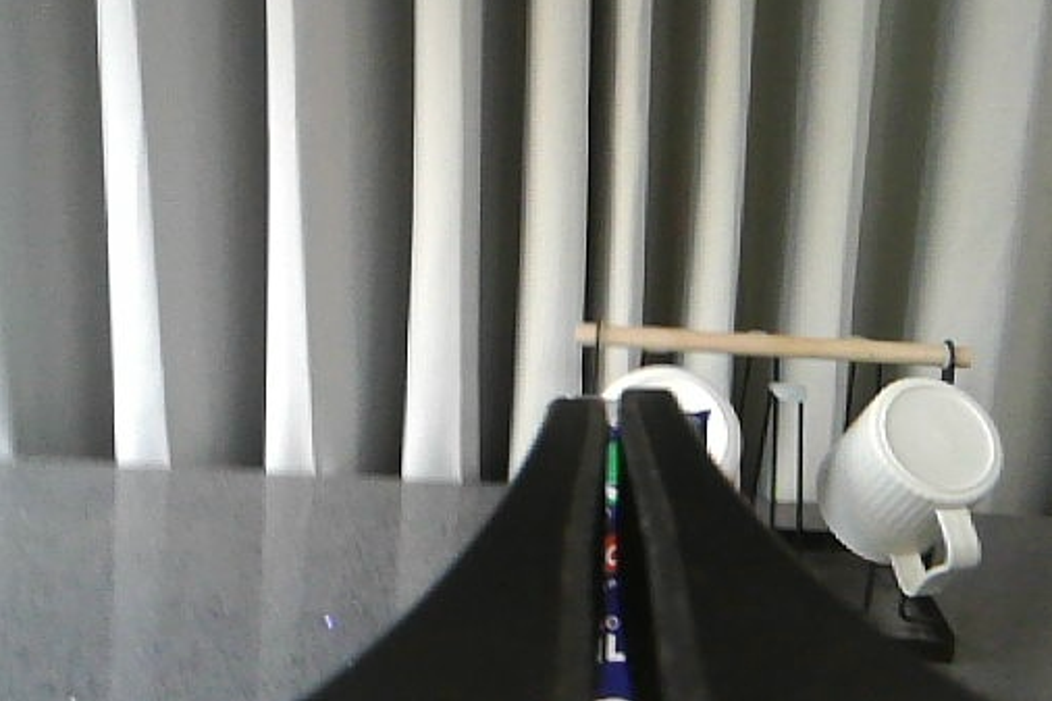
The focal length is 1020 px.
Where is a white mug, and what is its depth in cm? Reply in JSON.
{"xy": [903, 477], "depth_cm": 55.6}
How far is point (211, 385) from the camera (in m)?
0.813
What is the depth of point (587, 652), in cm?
7.4
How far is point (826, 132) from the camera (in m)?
0.752
